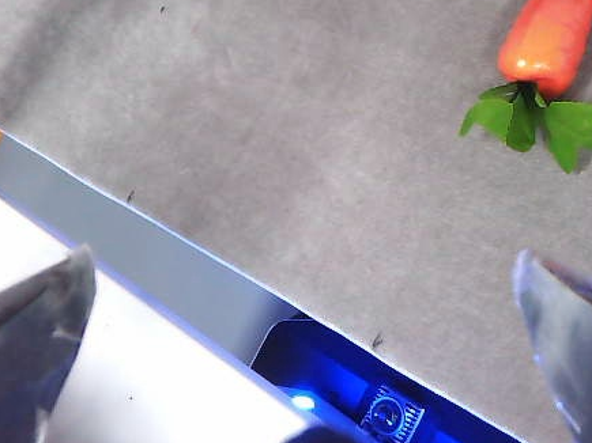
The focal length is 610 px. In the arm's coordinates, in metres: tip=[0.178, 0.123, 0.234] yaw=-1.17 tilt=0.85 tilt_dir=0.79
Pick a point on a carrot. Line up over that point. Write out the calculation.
Carrot: pixel (542, 49)
Spot straight below the gripper: (474, 354)
Offset right in the image ≈ 0.056 m
Offset up in the image ≈ 0.152 m
Image right, in the arm's axes = (cos(yaw), sin(yaw)) = (cos(-1.17), sin(-1.17)) = (0.390, -0.921)
Image up, in the arm's axes = (-sin(yaw), cos(yaw)) = (0.921, 0.390)
Move = offset right · image right + offset up · image up = 0.056 · (0.390, -0.921) + 0.152 · (0.921, 0.390) = (0.162, 0.008) m
New position = tip + move = (0.178, 0.123) + (0.162, 0.008) = (0.340, 0.131) m
Length of the move = √(0.162² + 0.008²) = 0.162 m
Lined up before the move (within 0.02 m)? 0.162 ≥ 0.02, so no
